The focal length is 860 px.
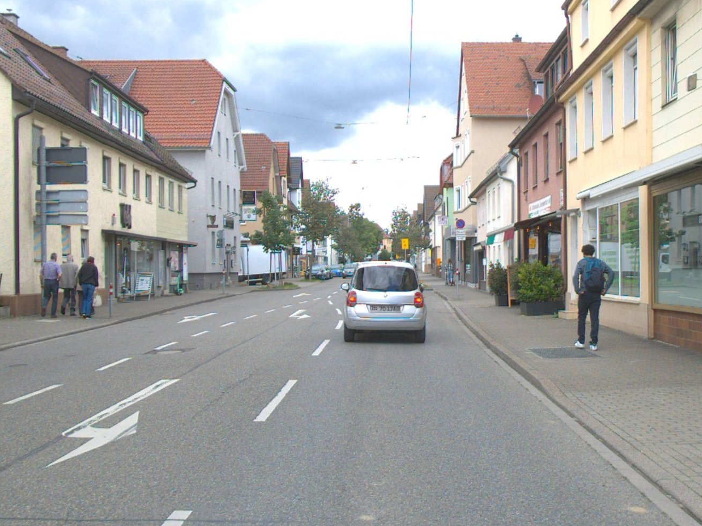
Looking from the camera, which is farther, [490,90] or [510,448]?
[490,90]

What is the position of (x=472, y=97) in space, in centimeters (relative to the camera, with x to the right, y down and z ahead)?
(759, -982, 5308)

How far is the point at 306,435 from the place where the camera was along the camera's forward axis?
25.2ft

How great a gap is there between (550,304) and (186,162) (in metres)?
32.2

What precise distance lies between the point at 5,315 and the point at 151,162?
15068 mm

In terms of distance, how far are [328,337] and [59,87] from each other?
17644mm

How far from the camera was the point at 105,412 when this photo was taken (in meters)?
9.10

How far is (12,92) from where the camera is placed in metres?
24.6

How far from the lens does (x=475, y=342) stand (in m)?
17.6

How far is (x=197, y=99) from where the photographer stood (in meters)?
54.1

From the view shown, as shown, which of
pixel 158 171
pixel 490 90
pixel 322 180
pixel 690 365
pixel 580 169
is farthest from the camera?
pixel 322 180

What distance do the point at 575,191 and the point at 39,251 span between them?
15.8 m

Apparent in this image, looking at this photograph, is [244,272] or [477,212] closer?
[477,212]

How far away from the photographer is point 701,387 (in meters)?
9.95

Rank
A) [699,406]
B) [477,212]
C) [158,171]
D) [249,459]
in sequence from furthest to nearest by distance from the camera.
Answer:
[477,212], [158,171], [699,406], [249,459]

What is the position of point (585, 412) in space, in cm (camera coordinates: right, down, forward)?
(246, 150, 889)

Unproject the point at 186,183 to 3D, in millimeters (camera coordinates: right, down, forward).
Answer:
(-8699, -4072, 46545)

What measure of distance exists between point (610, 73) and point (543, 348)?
22.7ft

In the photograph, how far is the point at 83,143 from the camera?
30304 millimetres

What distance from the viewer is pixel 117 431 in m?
7.95

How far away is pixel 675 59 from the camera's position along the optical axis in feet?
48.8

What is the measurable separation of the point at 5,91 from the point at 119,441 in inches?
770

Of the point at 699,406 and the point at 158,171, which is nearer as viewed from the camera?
the point at 699,406
